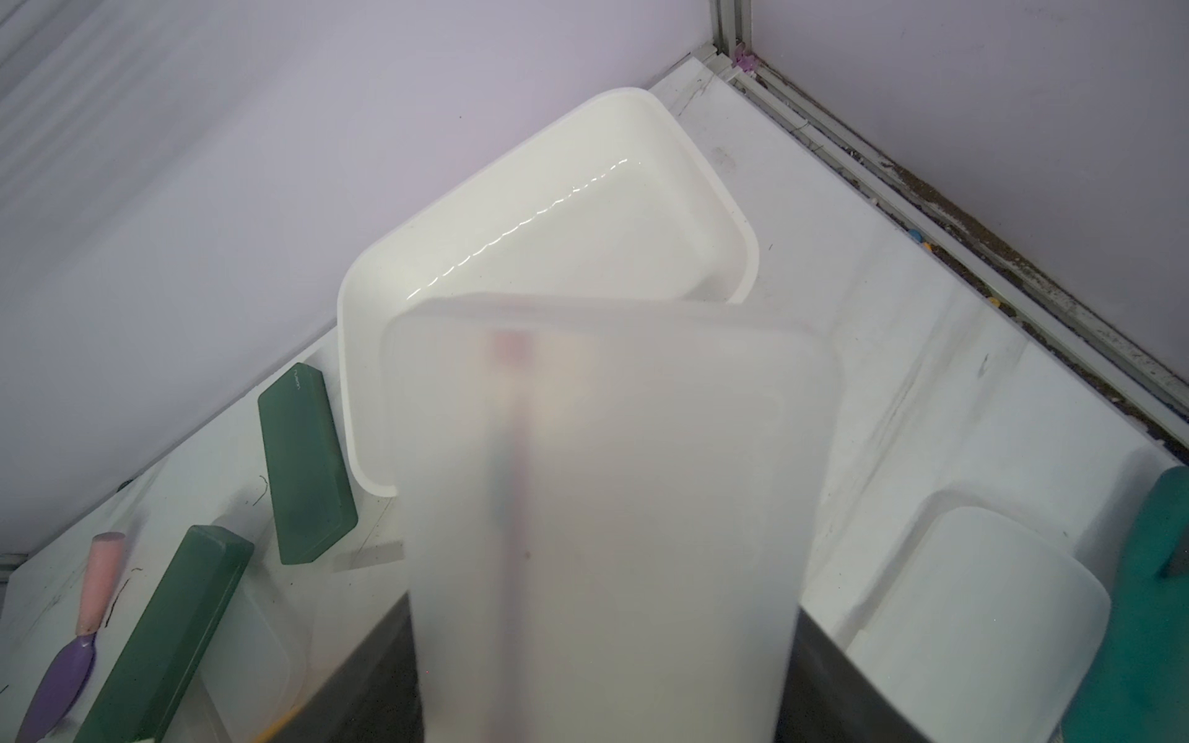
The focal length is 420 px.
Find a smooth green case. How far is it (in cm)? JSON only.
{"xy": [316, 514], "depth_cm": 39.8}
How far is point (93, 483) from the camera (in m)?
0.572
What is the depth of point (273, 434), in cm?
45.0
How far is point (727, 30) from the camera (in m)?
0.467
